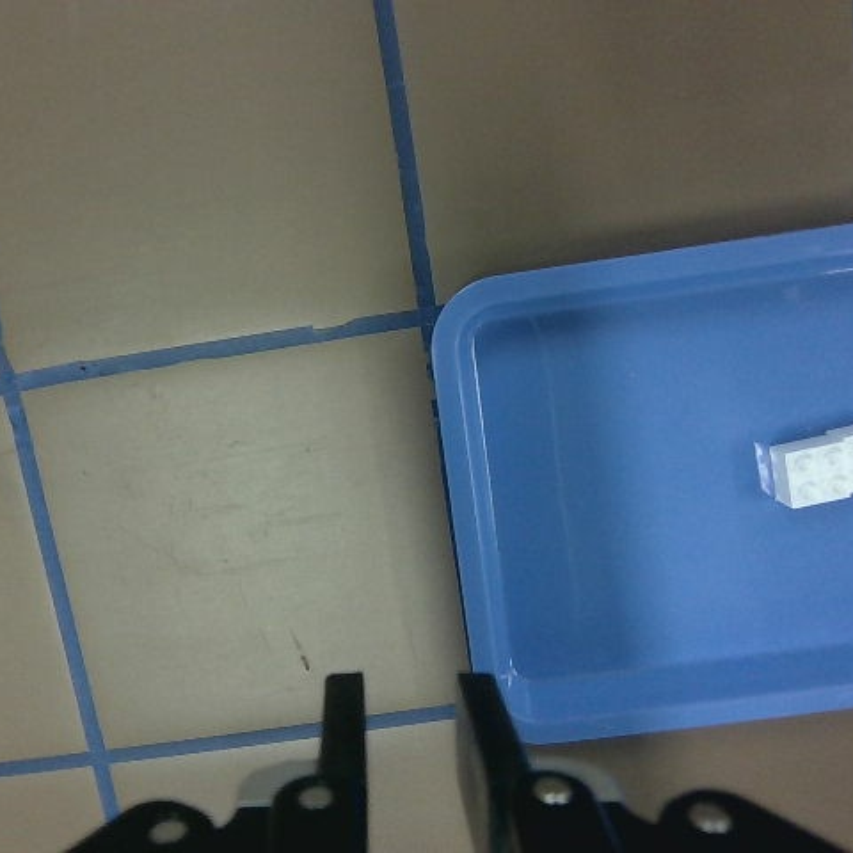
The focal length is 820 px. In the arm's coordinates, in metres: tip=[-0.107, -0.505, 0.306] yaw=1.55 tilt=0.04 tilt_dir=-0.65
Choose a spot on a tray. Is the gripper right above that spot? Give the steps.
Tray: at (647, 596)
Going straight down, the gripper lands at: (384, 449)
Error right in the picture: about 0.151 m
Error up in the picture: about -0.090 m
Picture right, in the arm's axes = (cos(yaw), sin(yaw)) = (cos(1.55), sin(1.55)) = (0.021, 1.000)
Picture up, in the arm's axes = (-sin(yaw), cos(yaw)) = (-1.000, 0.021)
Move = error right * picture right + error up * picture up = 0.151 * (0.021, 1.000) + (-0.090) * (-1.000, 0.021) = (0.093, 0.149) m
Target = tip + move = (-0.107, -0.505) + (0.093, 0.149) = (-0.014, -0.356) m
Length of the move = sqrt(0.093^2 + 0.149^2) = 0.176 m
Lined up (within 0.02 m)? 0.176 >= 0.02, so no
